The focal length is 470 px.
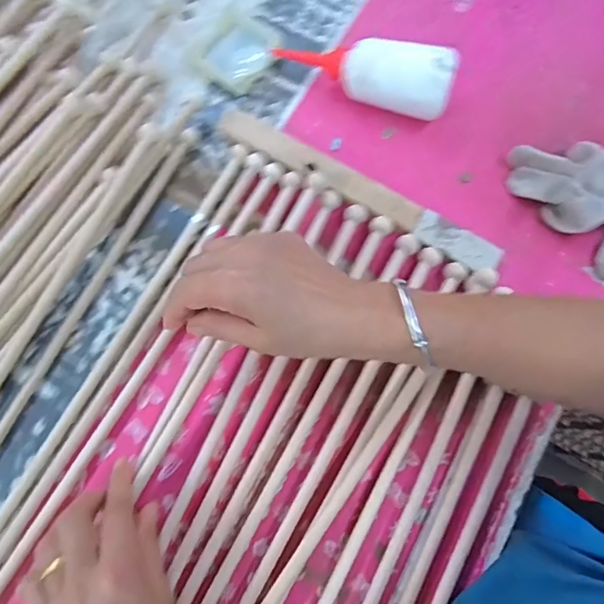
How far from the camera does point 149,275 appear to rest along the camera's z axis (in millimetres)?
436

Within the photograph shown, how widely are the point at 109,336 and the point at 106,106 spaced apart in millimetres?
215

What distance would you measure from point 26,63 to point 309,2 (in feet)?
0.960

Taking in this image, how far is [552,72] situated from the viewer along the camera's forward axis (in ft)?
1.616

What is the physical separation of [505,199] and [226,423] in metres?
0.336

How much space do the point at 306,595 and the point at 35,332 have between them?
31.9 cm

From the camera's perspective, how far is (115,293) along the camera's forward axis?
17.06 inches

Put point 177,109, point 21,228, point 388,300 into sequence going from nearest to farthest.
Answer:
point 388,300 → point 21,228 → point 177,109

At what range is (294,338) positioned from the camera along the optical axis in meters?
0.291

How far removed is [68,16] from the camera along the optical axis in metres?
0.440

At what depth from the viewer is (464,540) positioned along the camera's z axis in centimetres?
37.9

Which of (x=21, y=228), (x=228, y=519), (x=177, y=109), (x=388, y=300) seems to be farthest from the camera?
(x=177, y=109)

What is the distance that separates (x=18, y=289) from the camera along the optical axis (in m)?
0.419

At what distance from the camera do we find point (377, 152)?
47.6 centimetres

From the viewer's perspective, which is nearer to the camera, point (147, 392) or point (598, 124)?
point (147, 392)

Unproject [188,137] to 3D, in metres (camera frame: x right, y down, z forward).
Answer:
(-0.110, -0.161, 0.461)

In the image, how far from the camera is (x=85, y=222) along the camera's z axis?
437 mm

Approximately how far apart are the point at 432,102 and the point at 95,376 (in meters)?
0.395

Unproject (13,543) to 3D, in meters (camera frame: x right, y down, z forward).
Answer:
(-0.233, 0.195, 0.381)

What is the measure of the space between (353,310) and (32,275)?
0.306 m

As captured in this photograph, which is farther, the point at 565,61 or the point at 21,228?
the point at 565,61

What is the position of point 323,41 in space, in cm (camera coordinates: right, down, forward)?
(2.3, -27.6, 50.0)

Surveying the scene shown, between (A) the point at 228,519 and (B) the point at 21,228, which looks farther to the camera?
(B) the point at 21,228
